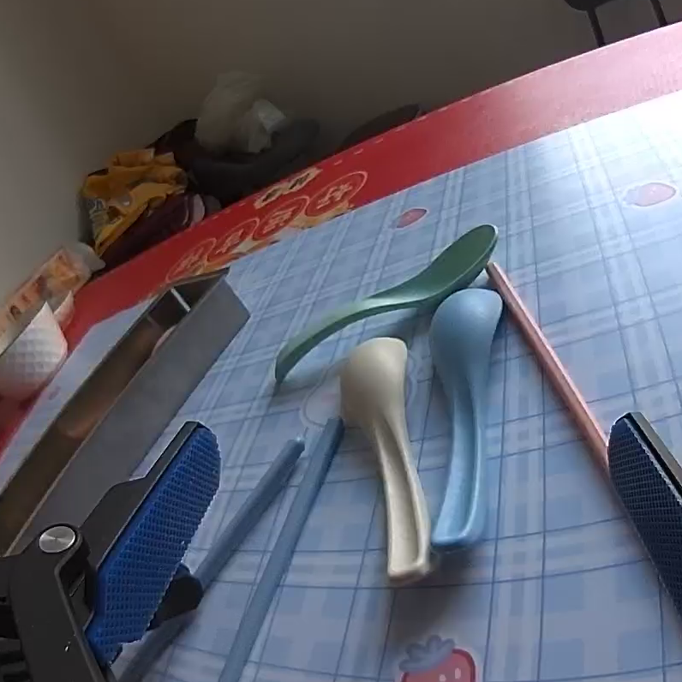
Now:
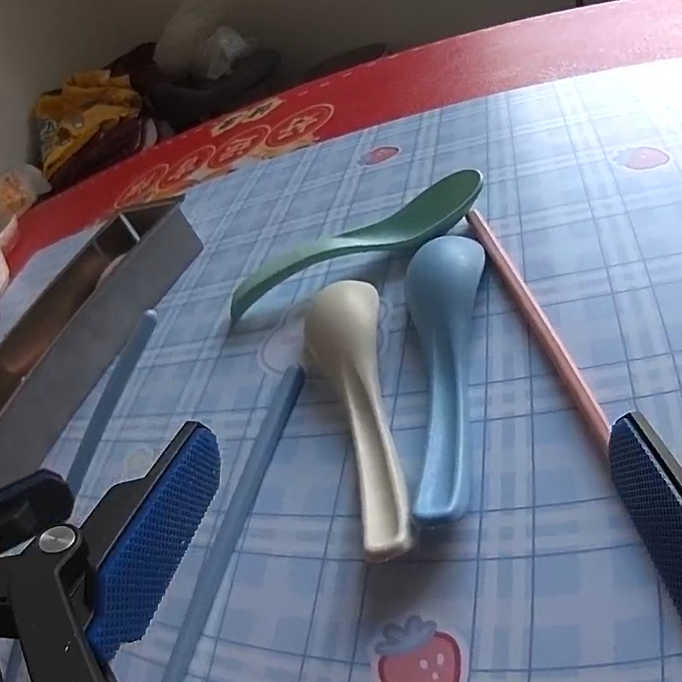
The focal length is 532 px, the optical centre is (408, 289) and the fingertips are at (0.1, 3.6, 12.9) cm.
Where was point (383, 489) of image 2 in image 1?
[407, 522]
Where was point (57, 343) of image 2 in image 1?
[114, 409]
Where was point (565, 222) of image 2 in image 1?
[577, 265]
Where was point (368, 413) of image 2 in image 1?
[397, 456]
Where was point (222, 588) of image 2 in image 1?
[267, 618]
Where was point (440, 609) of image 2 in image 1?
[458, 628]
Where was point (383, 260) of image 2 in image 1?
[411, 317]
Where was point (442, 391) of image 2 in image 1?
[462, 431]
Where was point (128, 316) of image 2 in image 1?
[180, 382]
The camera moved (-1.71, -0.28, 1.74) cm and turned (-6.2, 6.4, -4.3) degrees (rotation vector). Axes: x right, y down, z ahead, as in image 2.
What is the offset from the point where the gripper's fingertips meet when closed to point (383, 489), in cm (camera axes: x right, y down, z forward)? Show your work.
In image 1: (407, 522)
Lens distortion: large, but it mostly cancels out here
Corrected for the turn = (407, 522) rotated by (6.2, -6.4, 4.3) degrees = (334, 455)
Parallax in x = 334 - 383 = -49 px
Pixels from centre = 334 - 408 = -74 px
Depth = (focal length * move right - pixels from centre * move ahead) / parallax = (532 * (-1.71) - (-74) * 1.74) / (-49) = (-909.72 - (-128.76)) / (-49) = -780.96 / (-49) = 15.9 cm
Right of the camera: about -0.8 cm
Down from the camera: about 6.3 cm
Offset = (right, down, depth) - fingertips = (-0.8, 6.3, 15.9) - (0.1, 3.6, 12.9) = (-0.9, 2.7, 3.0) cm
Would the fingertips close on that exact spot? no
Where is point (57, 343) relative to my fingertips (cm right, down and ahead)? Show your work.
In image 1: (114, 409)
Lens distortion: too large to triangulate
Depth by eye: about 25.2 cm
Right of the camera: about -19.8 cm
Down from the camera: about 3.1 cm
Offset = (right, down, depth) - fingertips = (-19.8, 3.1, 25.2) - (0.1, 3.6, 12.9) = (-19.9, -0.5, 12.3) cm
Would the fingertips close on that exact spot? no
